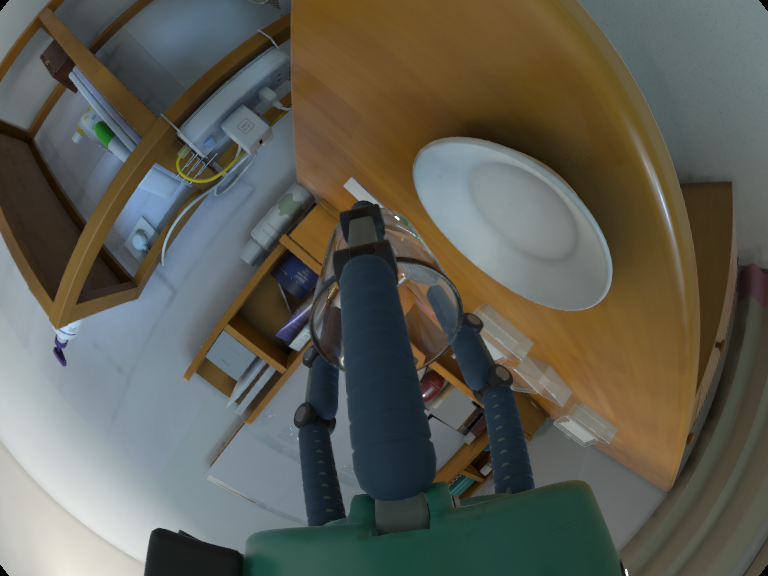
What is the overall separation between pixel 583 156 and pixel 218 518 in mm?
1133

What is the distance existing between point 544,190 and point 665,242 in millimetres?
56

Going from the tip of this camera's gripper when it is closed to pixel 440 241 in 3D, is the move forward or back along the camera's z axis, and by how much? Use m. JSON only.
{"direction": "forward", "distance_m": 0.085}

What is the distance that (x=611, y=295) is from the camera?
12.3cm

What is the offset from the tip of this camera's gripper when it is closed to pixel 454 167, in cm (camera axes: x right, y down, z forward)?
(3.5, -5.6, -5.3)

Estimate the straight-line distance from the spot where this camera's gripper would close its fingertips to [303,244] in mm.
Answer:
333

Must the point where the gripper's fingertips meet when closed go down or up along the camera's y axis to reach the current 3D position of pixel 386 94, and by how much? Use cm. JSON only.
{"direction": "up", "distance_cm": 10.0}

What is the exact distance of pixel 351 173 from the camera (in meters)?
0.270

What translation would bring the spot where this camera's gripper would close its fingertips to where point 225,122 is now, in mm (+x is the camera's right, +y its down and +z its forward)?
(-193, -203, 96)

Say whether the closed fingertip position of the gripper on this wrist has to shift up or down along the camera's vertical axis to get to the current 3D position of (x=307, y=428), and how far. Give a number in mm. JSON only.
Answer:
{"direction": "down", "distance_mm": 68}

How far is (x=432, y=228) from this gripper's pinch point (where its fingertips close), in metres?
0.100

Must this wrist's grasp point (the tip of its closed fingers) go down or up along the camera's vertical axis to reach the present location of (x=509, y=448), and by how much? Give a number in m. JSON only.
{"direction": "down", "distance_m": 0.064}

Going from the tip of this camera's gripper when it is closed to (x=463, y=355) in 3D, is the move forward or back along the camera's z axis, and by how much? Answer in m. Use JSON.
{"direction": "back", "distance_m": 0.035}

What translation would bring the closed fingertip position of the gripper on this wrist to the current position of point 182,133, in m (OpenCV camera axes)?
(-0.236, -0.182, 0.067)

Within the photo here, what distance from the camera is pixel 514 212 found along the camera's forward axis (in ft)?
0.417

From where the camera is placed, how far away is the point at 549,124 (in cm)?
7.7

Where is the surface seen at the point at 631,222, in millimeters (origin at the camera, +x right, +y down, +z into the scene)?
(96, -25, 79)

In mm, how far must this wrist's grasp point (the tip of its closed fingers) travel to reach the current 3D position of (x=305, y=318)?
373

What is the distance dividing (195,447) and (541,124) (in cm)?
88.9

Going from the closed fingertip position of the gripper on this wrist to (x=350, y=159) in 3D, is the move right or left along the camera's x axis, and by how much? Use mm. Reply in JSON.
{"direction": "left", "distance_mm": 28}
